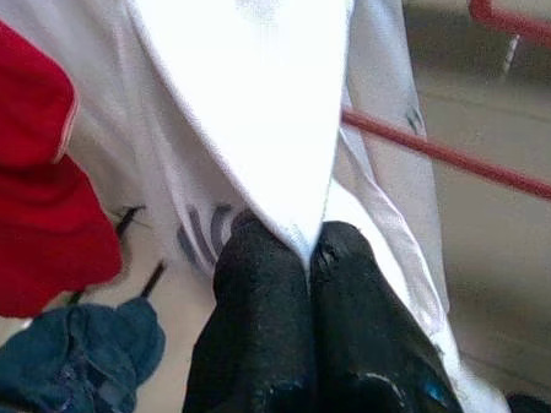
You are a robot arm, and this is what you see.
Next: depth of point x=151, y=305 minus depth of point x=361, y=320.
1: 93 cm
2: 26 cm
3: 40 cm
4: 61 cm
1
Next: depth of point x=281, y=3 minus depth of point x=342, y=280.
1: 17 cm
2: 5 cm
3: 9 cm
2
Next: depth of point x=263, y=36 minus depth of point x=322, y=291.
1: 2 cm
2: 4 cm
2
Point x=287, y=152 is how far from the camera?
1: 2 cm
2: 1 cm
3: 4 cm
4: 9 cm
4
